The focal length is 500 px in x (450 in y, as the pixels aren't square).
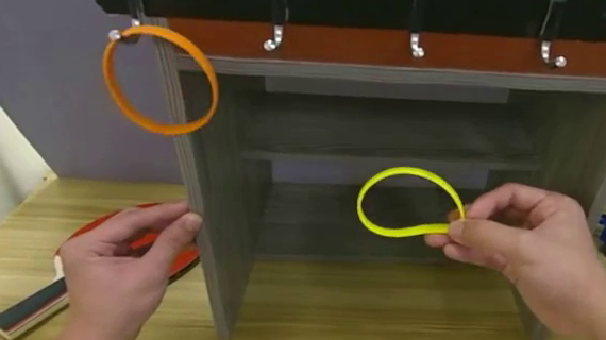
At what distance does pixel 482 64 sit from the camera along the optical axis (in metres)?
0.294

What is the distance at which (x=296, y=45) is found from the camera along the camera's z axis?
0.984 feet

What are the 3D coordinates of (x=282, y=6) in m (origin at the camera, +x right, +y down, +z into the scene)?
(-0.011, -0.103, 0.284)

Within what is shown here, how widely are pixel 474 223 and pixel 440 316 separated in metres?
0.244

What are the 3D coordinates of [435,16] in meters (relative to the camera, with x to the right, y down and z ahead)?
(0.077, -0.101, 0.281)

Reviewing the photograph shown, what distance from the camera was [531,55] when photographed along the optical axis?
0.949 ft

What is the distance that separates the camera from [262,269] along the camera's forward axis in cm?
58.5

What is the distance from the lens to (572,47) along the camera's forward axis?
27.9 cm

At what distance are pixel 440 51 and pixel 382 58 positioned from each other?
36 millimetres

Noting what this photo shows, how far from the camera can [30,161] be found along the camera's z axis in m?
0.732

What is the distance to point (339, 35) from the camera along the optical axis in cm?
29.2

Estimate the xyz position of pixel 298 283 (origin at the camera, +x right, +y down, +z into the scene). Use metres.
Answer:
(-0.003, 0.140, 0.564)

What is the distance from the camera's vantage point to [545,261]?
276 mm

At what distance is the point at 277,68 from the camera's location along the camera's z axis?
30.8 centimetres
